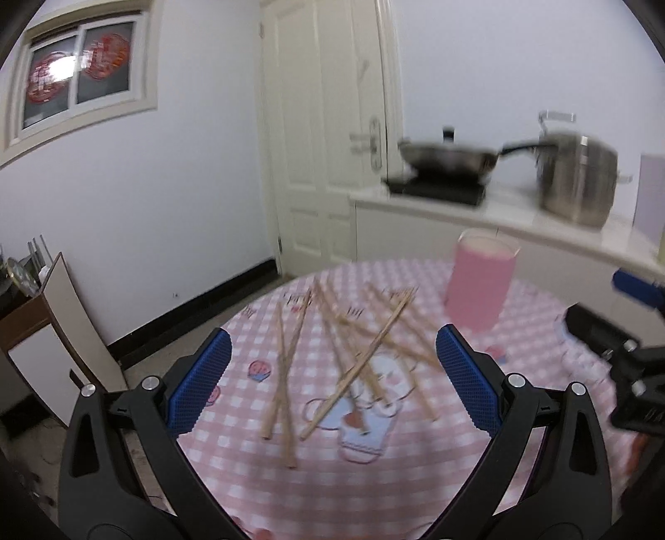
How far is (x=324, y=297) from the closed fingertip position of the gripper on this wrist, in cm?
25.6

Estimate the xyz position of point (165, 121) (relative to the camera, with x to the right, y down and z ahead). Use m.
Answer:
(-0.911, -0.728, 1.024)

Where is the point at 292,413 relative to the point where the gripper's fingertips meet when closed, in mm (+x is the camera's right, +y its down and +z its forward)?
(-39, 113, 78)

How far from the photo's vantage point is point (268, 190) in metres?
1.65

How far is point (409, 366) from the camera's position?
9.93 inches

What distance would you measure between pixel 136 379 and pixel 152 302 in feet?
1.55

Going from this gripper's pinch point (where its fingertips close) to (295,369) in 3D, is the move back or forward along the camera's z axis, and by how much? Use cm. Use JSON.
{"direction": "forward", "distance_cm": 12.8}

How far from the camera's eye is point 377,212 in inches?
25.87

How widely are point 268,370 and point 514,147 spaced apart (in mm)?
693

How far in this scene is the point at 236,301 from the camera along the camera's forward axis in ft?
5.25

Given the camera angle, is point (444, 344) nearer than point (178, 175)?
Yes

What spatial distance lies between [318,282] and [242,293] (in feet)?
4.61

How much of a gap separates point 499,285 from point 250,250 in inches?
65.59

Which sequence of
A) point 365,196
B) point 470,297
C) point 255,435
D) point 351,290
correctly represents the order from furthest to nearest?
point 365,196 → point 351,290 → point 470,297 → point 255,435

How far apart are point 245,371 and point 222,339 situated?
19.0cm

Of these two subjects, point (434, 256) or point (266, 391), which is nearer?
point (266, 391)

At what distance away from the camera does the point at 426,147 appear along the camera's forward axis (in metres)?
0.61

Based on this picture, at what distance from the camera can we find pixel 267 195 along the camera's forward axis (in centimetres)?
166.9

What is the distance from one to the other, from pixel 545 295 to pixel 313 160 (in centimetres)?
126.8

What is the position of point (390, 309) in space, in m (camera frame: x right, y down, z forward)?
(0.078, 0.073, 0.347)

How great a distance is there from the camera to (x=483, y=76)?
66.6cm

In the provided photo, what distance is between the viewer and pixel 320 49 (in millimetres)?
1011

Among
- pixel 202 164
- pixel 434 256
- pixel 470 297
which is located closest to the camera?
pixel 470 297

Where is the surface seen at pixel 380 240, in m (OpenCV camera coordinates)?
(0.125, -0.043, 0.681)

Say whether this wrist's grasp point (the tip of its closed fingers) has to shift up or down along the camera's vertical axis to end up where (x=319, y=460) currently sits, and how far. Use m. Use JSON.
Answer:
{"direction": "down", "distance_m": 0.133}

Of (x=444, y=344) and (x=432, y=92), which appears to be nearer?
(x=444, y=344)

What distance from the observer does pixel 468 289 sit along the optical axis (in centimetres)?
27.4
